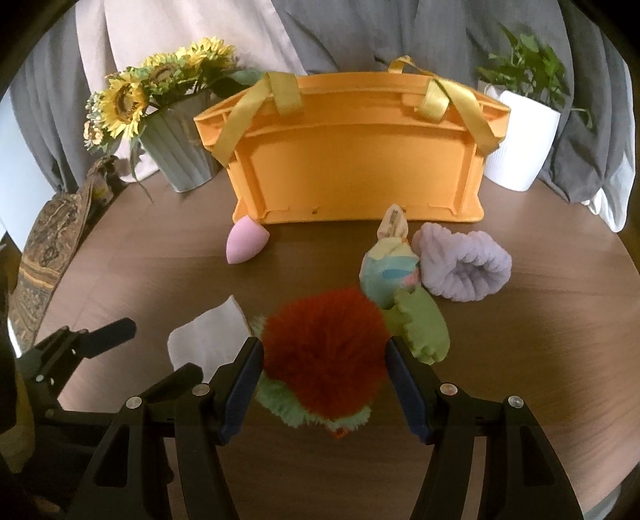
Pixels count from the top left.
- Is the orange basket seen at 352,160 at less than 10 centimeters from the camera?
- Nope
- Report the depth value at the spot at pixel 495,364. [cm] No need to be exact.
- 15 centimeters
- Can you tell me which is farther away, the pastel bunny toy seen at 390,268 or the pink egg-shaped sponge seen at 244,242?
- The pink egg-shaped sponge
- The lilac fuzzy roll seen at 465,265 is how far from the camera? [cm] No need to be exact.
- 16 centimeters
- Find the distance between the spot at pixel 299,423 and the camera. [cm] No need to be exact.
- 11 centimeters
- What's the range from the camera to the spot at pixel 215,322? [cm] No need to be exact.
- 19 centimeters
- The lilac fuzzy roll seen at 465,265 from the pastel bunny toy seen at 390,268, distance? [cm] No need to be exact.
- 6 centimeters
